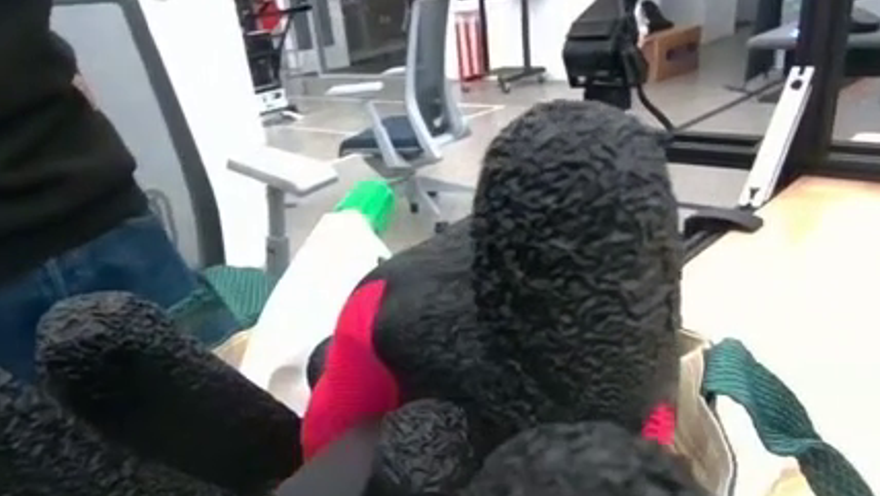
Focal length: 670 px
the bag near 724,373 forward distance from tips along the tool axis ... 1.9 inches.
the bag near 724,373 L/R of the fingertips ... Right.
